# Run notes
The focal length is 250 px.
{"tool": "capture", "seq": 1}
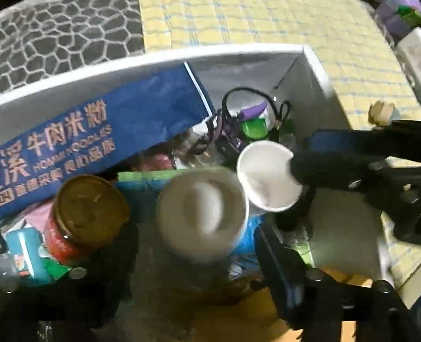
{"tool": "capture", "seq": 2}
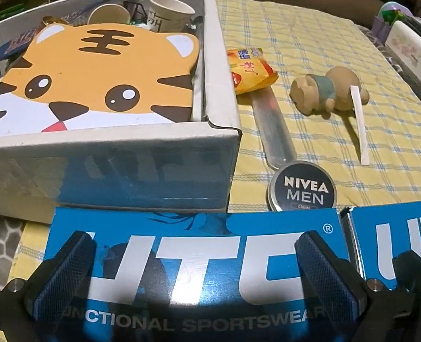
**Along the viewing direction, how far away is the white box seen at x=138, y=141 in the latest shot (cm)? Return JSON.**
{"value_cm": 8.5}

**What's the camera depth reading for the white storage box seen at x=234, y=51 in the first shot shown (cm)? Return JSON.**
{"value_cm": 17.0}

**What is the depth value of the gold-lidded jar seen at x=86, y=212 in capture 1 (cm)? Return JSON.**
{"value_cm": 13.2}

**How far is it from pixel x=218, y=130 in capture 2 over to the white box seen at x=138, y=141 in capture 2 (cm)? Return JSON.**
{"value_cm": 2.9}

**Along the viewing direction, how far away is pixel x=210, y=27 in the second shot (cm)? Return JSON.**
{"value_cm": 14.7}

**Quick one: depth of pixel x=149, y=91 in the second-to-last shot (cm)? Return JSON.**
{"value_cm": 15.4}

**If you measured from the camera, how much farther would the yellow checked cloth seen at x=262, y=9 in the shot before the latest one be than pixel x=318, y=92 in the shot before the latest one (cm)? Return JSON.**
{"value_cm": 14.4}

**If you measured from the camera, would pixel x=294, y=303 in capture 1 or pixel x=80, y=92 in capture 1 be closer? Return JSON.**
{"value": "pixel x=294, y=303 in capture 1"}

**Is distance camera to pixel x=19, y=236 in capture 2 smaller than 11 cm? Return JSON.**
{"value": false}

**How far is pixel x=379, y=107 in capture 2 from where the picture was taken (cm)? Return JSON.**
{"value_cm": 28.5}

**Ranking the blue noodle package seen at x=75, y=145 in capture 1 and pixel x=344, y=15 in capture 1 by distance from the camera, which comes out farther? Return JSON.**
{"value": "pixel x=344, y=15 in capture 1"}

